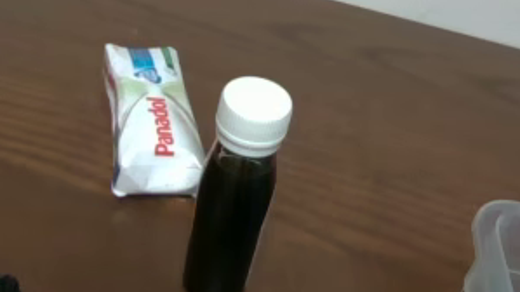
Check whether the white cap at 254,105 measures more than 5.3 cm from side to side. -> no
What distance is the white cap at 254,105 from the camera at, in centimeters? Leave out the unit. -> 22.2
